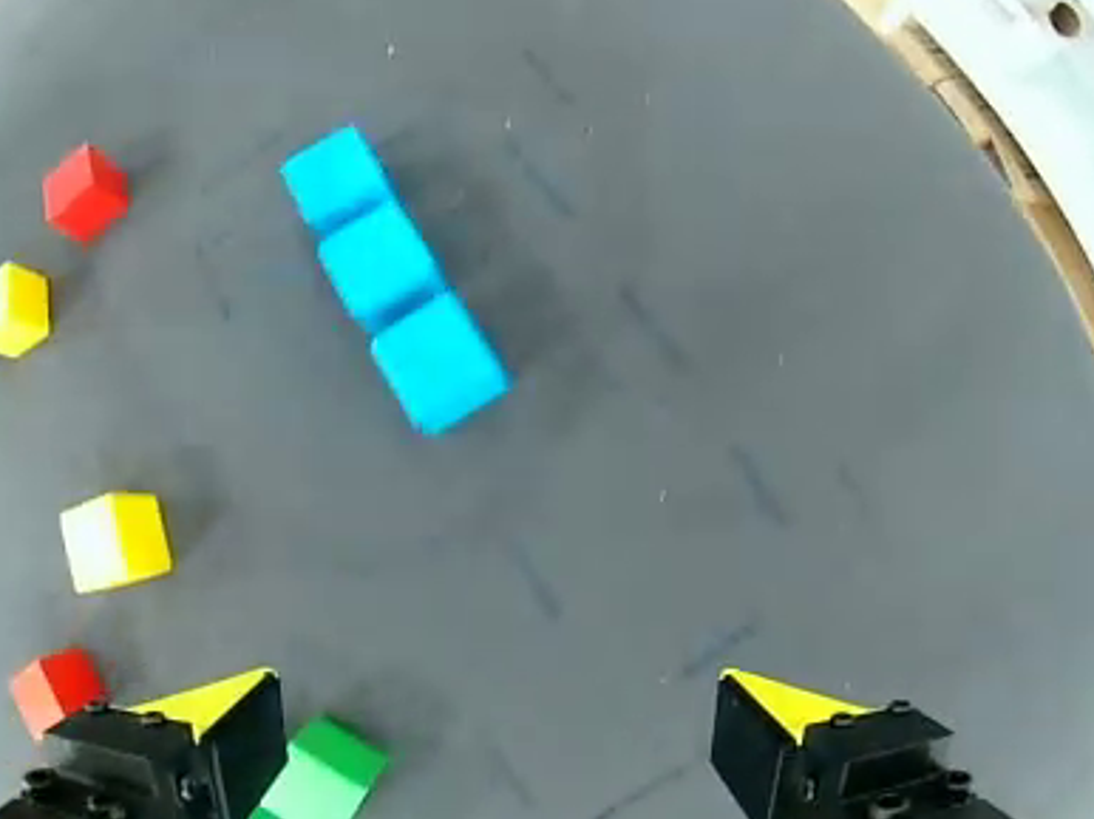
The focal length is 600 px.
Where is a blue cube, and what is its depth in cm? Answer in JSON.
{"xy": [440, 369], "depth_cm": 17.6}
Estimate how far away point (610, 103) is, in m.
0.211
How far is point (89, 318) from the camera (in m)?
0.214
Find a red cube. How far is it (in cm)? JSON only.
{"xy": [89, 191], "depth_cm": 19.2}
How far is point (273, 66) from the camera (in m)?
0.220
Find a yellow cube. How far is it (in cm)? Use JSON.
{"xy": [114, 534], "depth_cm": 17.5}
